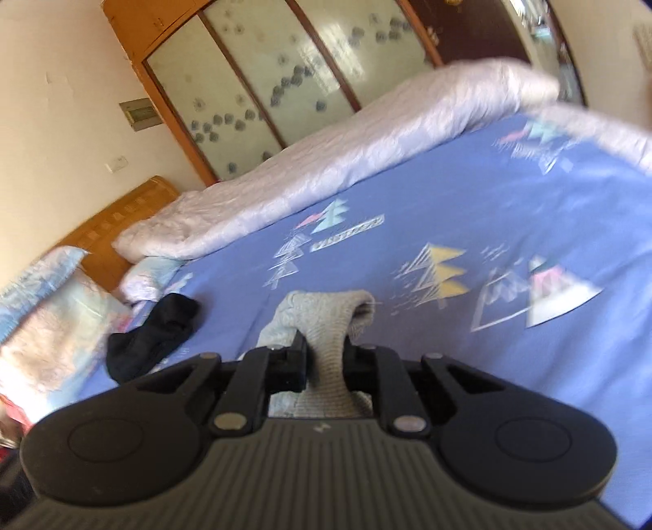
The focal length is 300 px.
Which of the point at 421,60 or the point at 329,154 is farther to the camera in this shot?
the point at 421,60

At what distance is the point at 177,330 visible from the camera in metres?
0.609

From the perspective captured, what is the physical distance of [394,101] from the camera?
3.757ft

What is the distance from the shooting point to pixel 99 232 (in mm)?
1257

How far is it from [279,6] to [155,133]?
4.523 feet

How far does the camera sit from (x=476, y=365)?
0.825ft

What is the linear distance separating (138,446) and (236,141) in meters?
2.541

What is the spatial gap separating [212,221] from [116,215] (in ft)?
2.288

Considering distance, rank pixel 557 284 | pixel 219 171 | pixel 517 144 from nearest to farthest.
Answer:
1. pixel 557 284
2. pixel 517 144
3. pixel 219 171

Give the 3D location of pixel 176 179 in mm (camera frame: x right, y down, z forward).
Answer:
(-1116, -624, 2104)

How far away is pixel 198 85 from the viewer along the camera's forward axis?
2.013 meters

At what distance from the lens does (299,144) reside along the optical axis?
1.545m

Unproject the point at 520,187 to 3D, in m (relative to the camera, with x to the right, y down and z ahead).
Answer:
(0.355, -0.128, 0.433)

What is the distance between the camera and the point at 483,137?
0.681 m

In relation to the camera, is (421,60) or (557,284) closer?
(557,284)

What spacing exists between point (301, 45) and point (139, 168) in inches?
57.57

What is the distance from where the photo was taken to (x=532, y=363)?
0.696 feet

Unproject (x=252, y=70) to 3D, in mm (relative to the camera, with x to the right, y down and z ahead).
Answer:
(-507, -1447, 1931)

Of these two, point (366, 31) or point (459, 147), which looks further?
point (366, 31)

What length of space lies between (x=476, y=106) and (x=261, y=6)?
191.0 centimetres

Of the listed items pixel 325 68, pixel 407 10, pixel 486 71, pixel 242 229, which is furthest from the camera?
pixel 325 68

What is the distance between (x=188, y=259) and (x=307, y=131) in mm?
1490

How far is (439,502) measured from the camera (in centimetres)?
3.3
